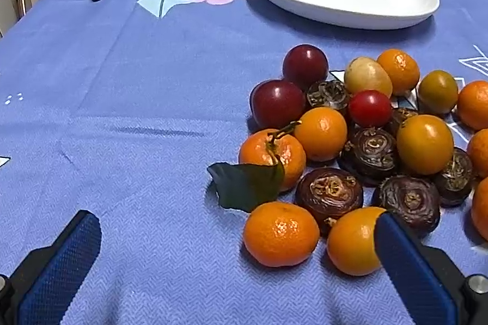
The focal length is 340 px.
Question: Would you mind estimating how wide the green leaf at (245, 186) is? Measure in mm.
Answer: 37 mm

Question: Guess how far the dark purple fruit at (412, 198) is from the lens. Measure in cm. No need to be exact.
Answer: 17 cm

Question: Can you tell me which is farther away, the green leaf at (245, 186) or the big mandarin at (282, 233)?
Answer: the green leaf

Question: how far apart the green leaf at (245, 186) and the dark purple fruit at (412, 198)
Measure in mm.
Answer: 98 mm

